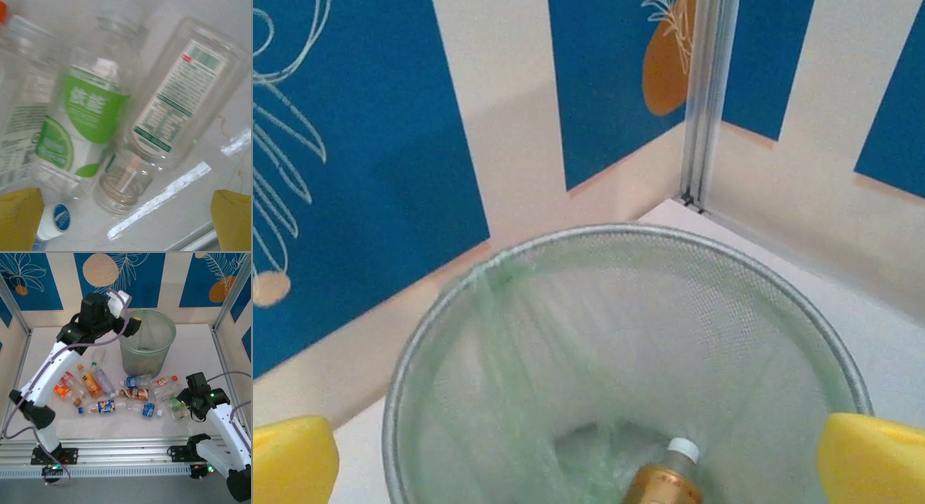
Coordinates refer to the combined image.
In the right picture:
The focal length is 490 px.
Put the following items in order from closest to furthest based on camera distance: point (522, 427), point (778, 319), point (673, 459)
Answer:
point (778, 319), point (522, 427), point (673, 459)

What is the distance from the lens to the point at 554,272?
0.383 m

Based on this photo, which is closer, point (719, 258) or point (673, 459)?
point (719, 258)

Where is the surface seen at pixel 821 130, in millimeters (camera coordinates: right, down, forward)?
(310, -161, 657)

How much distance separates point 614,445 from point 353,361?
30.2 cm

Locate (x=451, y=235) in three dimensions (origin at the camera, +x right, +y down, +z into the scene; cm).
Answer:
(-15.6, -1.9, 54.2)

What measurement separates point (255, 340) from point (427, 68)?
29.7 cm

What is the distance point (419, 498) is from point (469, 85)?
1.206ft

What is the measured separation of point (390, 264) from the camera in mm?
501

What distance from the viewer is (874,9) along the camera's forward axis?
54.7cm

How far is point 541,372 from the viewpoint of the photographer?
0.426 m

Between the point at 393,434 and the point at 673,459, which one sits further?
the point at 673,459

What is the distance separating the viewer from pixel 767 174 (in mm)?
751

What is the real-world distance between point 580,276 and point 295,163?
25.3 cm

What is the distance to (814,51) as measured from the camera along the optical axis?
613mm

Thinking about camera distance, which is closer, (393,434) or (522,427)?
(393,434)

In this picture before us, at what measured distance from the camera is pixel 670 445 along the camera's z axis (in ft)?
1.589

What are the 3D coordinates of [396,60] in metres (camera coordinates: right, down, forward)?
(-0.164, -0.163, 0.405)

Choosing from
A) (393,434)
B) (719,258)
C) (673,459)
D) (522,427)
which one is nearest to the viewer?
(393,434)

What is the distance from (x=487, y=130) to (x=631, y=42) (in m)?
0.224

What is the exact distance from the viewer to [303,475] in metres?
0.082

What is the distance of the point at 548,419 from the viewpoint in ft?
1.510

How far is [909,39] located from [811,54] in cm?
10.7
